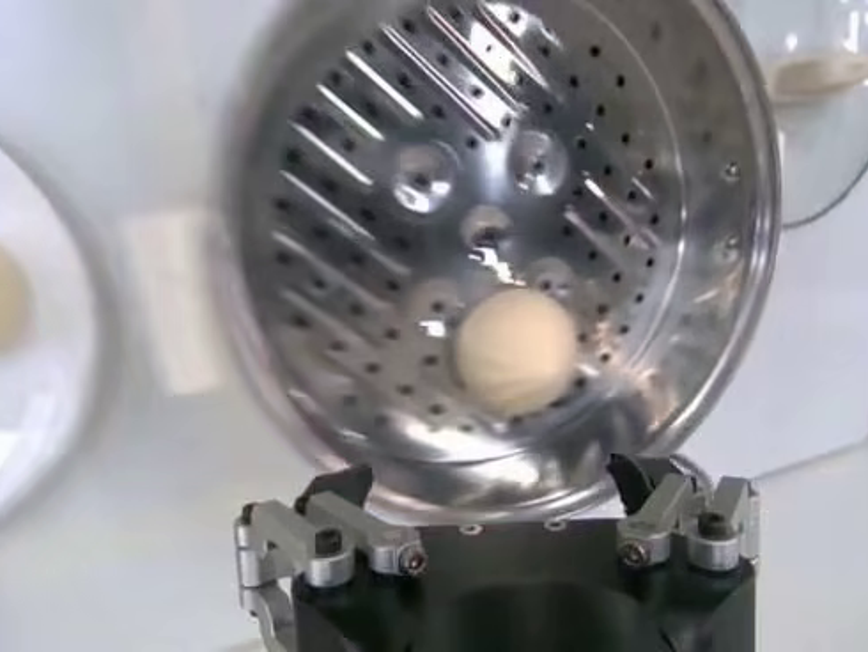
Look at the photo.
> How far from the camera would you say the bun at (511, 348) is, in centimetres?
~32.3 cm
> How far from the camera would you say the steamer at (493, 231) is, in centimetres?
~34.6 cm
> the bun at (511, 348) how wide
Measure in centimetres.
~7.0 cm
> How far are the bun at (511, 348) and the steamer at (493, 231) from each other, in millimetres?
~73 mm
